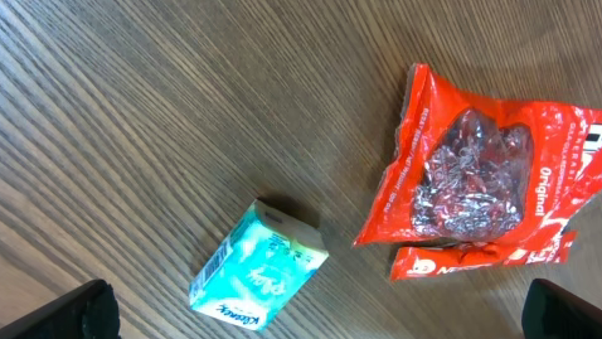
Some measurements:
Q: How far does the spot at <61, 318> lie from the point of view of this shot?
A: 7.9 centimetres.
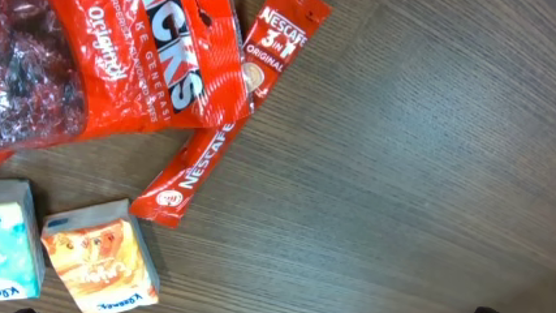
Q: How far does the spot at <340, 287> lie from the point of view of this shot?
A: 35.4 centimetres.
